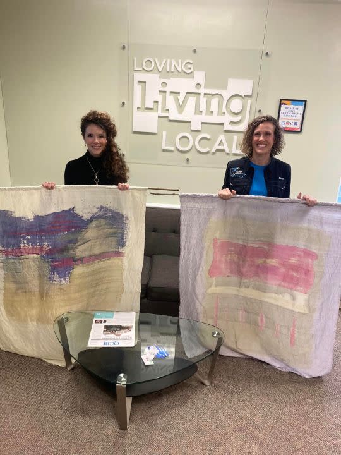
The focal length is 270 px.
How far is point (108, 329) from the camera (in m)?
1.414
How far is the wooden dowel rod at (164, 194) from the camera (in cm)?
249.0
